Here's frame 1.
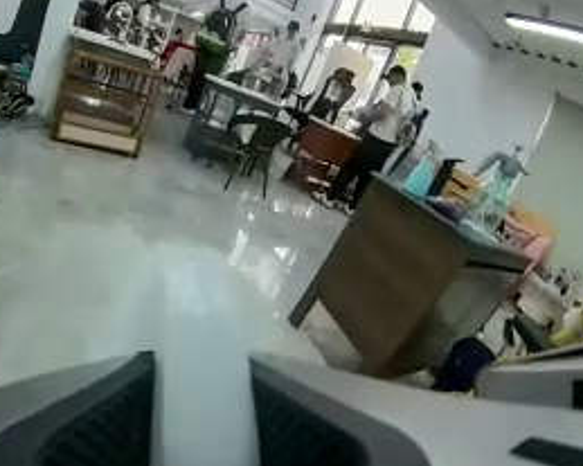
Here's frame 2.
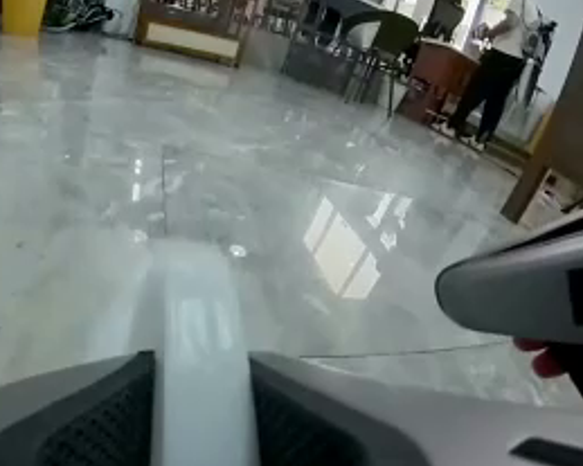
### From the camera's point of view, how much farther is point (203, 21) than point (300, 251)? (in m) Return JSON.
{"answer_m": 1.56}

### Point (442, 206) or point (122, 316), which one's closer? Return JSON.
{"answer": "point (122, 316)"}

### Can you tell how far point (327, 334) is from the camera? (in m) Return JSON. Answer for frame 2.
{"answer_m": 0.31}

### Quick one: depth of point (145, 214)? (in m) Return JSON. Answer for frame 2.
{"answer_m": 0.34}

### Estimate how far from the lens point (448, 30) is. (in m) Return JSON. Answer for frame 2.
{"answer_m": 3.14}

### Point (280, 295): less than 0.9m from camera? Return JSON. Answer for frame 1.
{"answer": false}

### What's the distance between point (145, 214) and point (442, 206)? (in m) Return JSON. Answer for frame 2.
{"answer_m": 0.72}

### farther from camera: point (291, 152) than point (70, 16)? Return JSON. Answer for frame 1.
{"answer": true}

